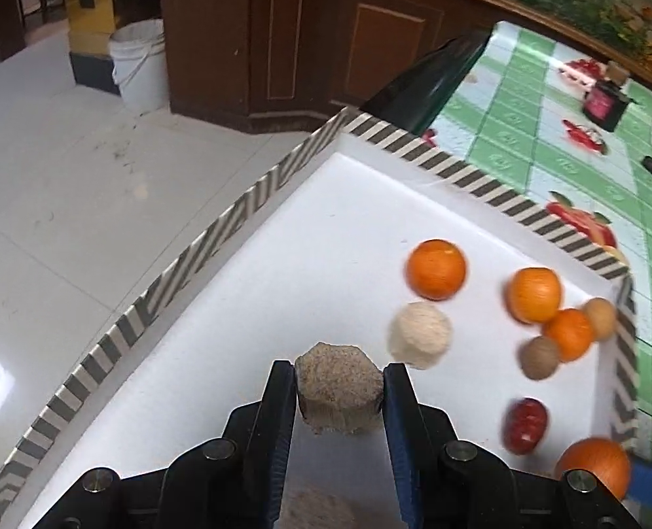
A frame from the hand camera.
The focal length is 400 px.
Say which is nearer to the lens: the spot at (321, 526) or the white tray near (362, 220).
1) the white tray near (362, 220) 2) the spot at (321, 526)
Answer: 2
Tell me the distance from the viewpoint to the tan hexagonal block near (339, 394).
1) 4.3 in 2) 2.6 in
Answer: 1
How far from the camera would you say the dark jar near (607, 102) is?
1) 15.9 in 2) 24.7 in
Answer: 1
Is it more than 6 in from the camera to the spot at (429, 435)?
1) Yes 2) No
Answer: 2
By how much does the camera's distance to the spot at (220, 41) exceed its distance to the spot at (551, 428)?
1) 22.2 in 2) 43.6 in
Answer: 2
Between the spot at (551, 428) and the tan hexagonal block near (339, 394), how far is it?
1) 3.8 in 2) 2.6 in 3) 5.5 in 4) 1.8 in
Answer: 3
